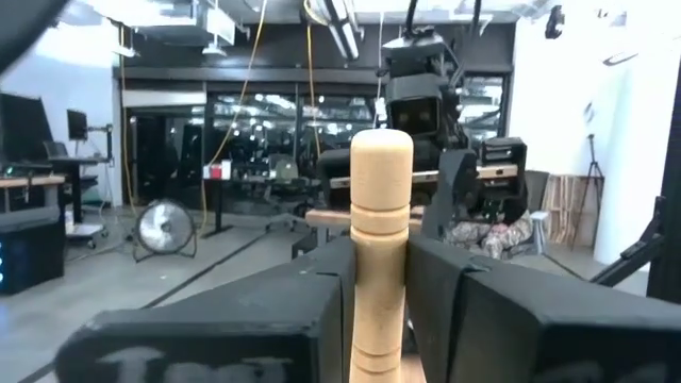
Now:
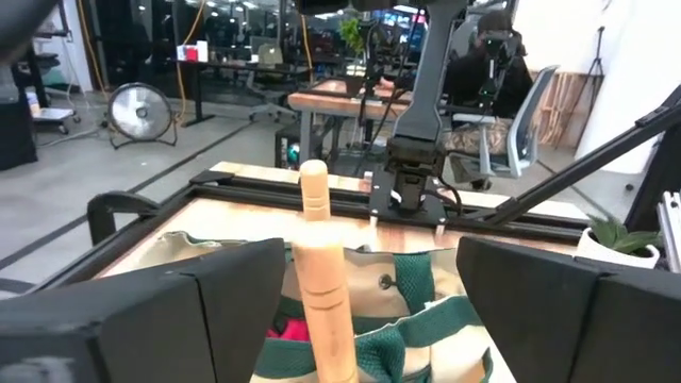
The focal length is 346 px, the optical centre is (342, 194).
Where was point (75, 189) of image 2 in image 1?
[94, 305]
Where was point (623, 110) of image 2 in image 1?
[632, 208]
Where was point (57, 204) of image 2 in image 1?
[75, 322]
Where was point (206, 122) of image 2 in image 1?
[225, 233]
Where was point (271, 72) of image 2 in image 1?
[288, 186]
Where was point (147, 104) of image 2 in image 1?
[171, 219]
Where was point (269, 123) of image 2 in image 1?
[285, 233]
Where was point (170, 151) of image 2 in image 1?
[189, 263]
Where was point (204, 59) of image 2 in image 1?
[227, 176]
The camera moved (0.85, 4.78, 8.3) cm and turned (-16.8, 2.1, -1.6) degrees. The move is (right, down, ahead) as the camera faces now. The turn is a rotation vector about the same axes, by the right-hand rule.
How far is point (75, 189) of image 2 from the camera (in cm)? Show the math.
In image 1: (94, 305)
Lens distortion: small
Corrected for the turn = (94, 305) rotated by (16.8, -2.1, 1.6) degrees = (85, 195)
Shift in x = 85 - 75 = 10 px
Pixels from centre = 85 - 342 = -257 px
Depth = (focal length · move right - pixels from centre · move ahead) / shift = (346 · 0.85 - (-257) · 8.3) / 10 = (294.1 - (-2133.1)) / 10 = 2427.2 / 10 = 242.7 cm
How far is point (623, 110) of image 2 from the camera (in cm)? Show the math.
In image 1: (632, 208)
Lens distortion: small
Corrected for the turn = (632, 208) rotated by (16.8, -2.1, 1.6) degrees = (620, 114)
Shift in y = 114 - 110 = 4 px, too small to triangulate
Estimated depth ≈ 362.7 cm
